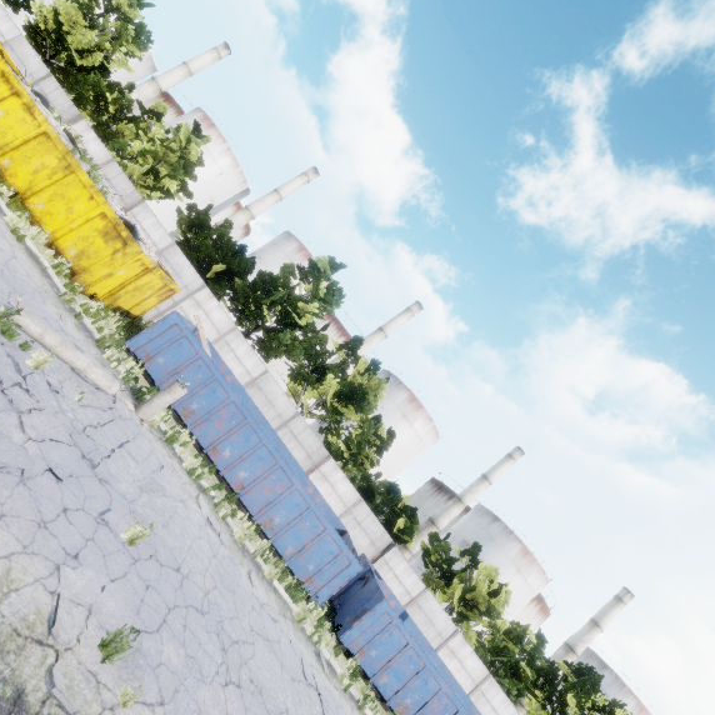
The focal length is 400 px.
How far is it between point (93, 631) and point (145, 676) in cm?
103

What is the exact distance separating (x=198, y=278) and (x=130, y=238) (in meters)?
7.44

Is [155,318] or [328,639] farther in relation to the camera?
[155,318]

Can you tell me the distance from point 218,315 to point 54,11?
19645mm

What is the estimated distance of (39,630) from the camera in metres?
4.44

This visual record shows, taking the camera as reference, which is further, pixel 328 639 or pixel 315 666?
pixel 328 639

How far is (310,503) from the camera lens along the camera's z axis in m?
14.6

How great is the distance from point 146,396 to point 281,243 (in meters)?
45.3

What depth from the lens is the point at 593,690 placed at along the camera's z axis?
2808 cm

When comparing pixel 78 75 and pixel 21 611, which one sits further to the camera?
pixel 78 75

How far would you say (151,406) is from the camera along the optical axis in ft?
37.5

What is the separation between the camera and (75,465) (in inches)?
276

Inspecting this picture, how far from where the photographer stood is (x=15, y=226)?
39.8 feet

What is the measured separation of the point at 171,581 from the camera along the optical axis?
747 centimetres

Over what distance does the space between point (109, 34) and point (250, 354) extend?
72.7 ft

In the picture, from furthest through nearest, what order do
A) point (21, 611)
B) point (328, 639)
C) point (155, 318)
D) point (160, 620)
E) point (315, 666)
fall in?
point (155, 318), point (328, 639), point (315, 666), point (160, 620), point (21, 611)

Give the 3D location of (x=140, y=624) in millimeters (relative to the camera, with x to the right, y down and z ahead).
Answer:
(-3235, 3955, 5860)

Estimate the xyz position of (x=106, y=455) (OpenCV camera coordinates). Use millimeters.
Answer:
(-5269, 2046, 8215)

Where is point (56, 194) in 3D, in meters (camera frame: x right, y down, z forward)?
(-10.92, -5.92, 14.08)

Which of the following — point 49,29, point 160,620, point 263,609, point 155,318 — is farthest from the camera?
point 49,29

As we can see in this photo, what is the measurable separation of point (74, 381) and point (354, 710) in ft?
39.2

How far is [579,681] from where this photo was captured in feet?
91.9

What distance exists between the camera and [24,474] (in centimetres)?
573
